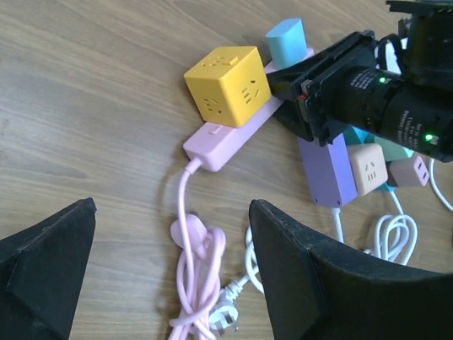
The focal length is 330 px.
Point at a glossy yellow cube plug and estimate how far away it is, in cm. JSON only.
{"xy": [227, 83], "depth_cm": 31.2}
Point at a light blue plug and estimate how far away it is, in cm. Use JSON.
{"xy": [287, 41], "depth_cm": 35.7}
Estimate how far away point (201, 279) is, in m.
0.33
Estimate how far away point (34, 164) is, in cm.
30.1
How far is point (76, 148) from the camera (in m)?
0.32
